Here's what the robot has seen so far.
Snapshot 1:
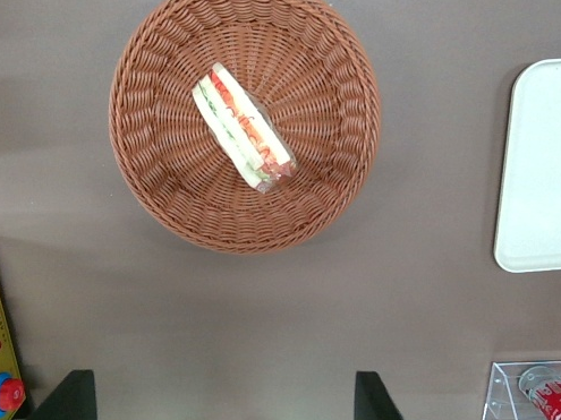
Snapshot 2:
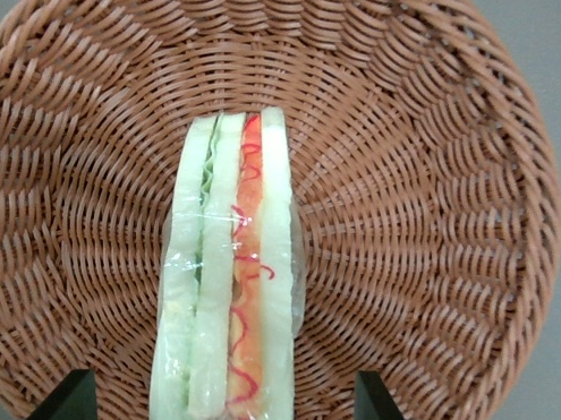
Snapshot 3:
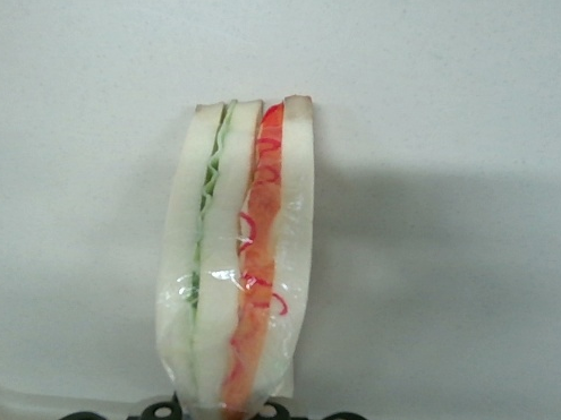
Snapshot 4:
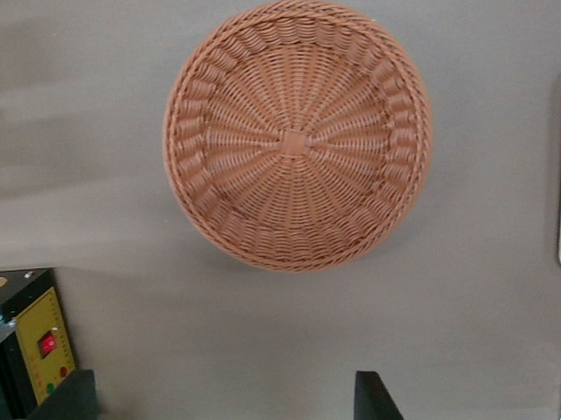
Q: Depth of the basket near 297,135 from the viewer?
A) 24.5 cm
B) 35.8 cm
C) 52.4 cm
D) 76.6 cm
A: C)
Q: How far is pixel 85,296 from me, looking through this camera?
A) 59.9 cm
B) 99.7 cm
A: A)
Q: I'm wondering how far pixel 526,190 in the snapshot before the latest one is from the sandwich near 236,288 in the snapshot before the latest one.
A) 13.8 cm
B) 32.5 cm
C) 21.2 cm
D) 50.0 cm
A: A)
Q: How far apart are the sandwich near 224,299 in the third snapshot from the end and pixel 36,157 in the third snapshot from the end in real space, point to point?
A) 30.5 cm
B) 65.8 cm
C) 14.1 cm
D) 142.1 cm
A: C)
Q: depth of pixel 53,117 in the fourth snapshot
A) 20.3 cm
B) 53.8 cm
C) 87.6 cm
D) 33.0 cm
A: B)
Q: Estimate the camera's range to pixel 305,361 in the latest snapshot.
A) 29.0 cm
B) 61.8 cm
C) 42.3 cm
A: B)
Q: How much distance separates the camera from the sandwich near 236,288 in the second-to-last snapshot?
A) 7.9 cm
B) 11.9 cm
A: B)
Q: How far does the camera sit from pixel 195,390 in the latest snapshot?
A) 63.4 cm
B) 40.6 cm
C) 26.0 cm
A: A)
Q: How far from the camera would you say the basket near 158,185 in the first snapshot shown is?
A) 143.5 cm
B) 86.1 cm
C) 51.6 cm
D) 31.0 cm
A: C)
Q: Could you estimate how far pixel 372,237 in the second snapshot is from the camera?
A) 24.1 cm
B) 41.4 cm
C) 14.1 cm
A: A)
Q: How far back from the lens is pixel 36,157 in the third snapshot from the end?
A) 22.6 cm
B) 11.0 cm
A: A)
